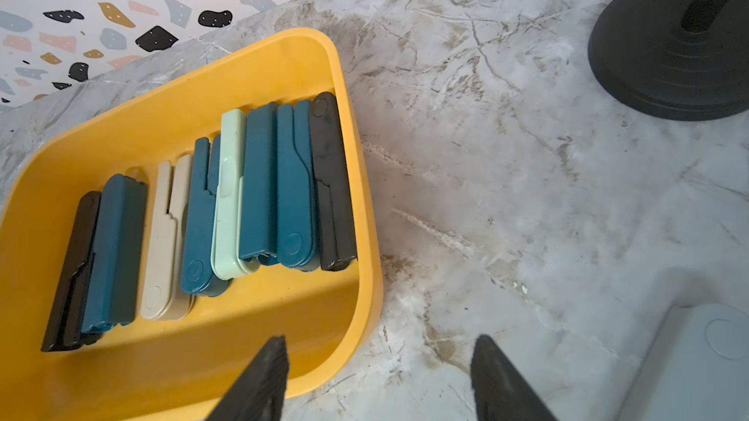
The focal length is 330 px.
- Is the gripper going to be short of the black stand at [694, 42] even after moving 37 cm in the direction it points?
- No.
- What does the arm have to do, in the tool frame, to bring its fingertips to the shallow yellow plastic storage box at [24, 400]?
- 30.2 cm left; 19.9 cm down; 10.0 cm forward.
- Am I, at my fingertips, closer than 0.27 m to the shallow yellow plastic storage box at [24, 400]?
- No.
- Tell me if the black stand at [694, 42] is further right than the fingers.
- Yes.
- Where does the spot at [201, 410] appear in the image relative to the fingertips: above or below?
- Below.
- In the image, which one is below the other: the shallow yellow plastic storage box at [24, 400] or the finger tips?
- The shallow yellow plastic storage box at [24, 400].
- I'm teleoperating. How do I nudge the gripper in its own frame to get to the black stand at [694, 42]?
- 20.9 cm right; 6.0 cm up; 17.1 cm forward.
